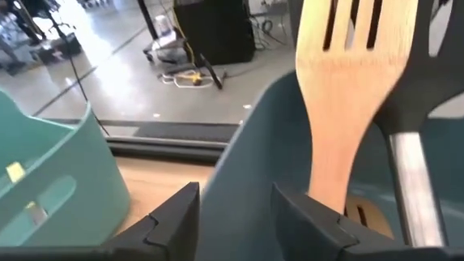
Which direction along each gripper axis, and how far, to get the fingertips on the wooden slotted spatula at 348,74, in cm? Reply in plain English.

To bring the fingertips to the wooden slotted spatula at 348,74, the gripper must move 6.2 centimetres to the right, 4.3 centimetres up and 5.2 centimetres forward.

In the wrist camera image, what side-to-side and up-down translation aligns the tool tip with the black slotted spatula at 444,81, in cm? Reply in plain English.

The planar move that aligns the end effector with the black slotted spatula at 444,81 is 12.2 centimetres to the right and 3.9 centimetres up.

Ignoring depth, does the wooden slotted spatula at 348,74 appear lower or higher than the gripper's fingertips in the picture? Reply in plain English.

The wooden slotted spatula at 348,74 is higher in the picture.

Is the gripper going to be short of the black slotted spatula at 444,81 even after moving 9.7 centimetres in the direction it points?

no

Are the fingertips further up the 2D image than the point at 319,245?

Yes.

